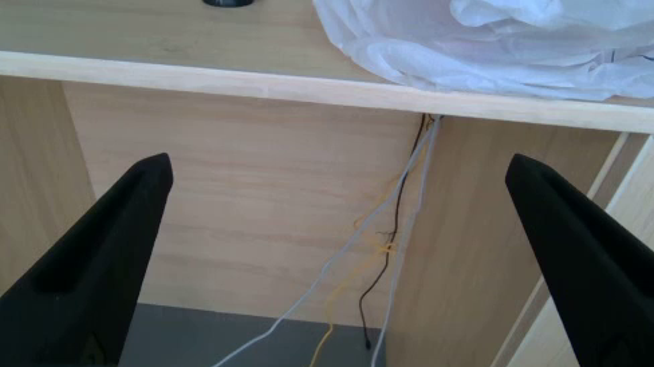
Q: What's the z-distance of the spot at <102, 66> from the camera?
A: Approx. 251mm
Q: Between the spot at <437, 197> and the spot at <102, 66>, what's the distance?
A: Approx. 577mm
Q: Determine whether the spot at <346, 292> or the spot at <2, 4> is closer to the camera.
A: The spot at <2, 4>
Q: Guess how far the spot at <471, 212> is from the lens.
A: Approx. 579mm
Q: Give the 3D distance separating the spot at <346, 292> and the spot at <264, 229>.
A: Approx. 258mm
Q: Nearer to camera: the spot at <437, 197>, or the spot at <203, 202>?
A: The spot at <437, 197>
Q: So how far away from us is the spot at <264, 229> in this picture?
A: Approx. 957mm
